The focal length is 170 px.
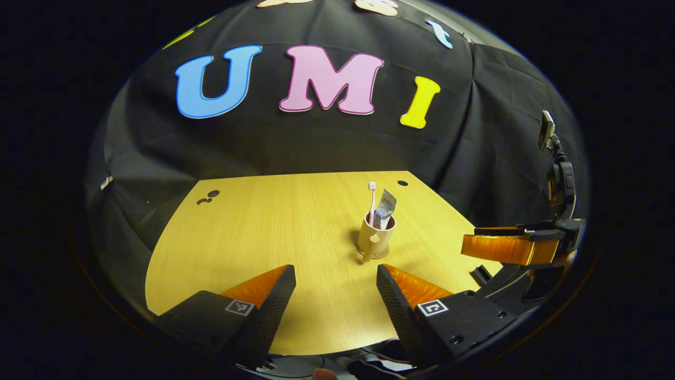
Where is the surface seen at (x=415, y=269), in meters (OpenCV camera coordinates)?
(0.204, 0.222, 0.366)

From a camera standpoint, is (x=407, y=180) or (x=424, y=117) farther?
(x=407, y=180)

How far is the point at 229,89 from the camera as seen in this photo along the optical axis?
369 mm

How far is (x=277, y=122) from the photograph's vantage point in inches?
21.06

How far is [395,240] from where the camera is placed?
45.9cm

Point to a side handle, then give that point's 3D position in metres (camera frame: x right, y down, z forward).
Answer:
(376,237), at (0.084, 0.106, 0.343)

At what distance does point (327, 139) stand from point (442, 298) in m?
0.653

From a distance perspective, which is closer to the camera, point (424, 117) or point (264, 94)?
point (264, 94)

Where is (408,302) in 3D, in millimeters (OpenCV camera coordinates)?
(43, 73, 74)

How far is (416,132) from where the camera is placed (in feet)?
2.212

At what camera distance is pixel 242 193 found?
587mm

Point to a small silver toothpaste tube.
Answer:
(385, 208)

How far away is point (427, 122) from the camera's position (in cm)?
64.3

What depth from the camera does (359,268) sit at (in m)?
0.367

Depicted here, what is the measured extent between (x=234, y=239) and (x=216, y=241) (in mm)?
59

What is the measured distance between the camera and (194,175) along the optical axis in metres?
0.575

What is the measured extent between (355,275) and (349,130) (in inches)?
22.41

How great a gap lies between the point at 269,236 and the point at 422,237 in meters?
0.457

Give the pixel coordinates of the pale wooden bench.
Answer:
[253,237]
